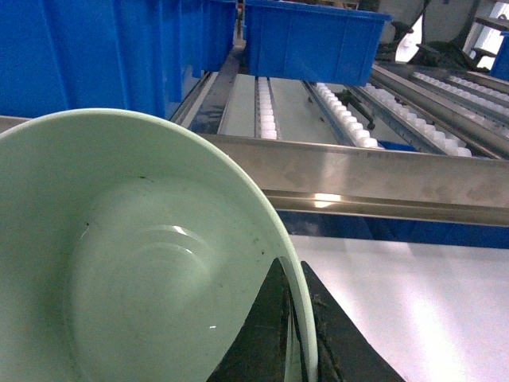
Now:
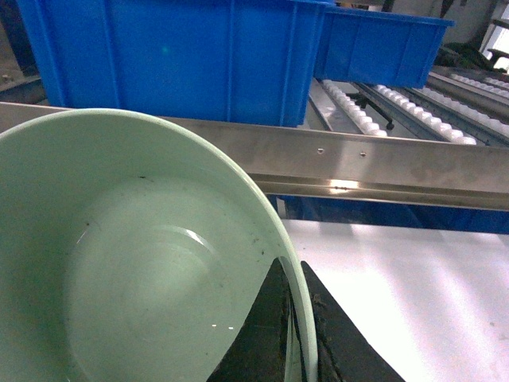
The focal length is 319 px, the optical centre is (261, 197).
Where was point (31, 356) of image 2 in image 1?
moved
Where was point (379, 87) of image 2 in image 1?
[317, 84]
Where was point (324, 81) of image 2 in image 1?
[258, 77]
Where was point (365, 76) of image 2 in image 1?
[303, 73]
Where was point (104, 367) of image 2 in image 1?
moved
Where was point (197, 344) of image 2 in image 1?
moved
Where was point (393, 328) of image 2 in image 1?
hidden
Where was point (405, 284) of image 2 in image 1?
hidden
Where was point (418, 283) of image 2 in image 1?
hidden
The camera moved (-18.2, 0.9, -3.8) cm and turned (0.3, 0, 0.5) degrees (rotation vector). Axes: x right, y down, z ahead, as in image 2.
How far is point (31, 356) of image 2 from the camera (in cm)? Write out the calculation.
In image 1: it moved, so can't triangulate
Depth by eye ~ 11.1 cm
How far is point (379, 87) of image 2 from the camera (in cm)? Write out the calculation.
In image 1: (317, 84)
Lens distortion: small
Corrected for the turn = (317, 84) rotated by (-0.3, 0, -0.5) degrees = (316, 85)
Parallax in x = 316 - 379 = -63 px
Pixels from centre = 316 - 261 = 55 px
Depth = (focal length * move right - pixels from centre * move ahead) / parallax = (319 * (-18.2) - 55 * (-3.8)) / (-63) = (-5805.8 - (-209)) / (-63) = -5596.8 / (-63) = 88.8 cm
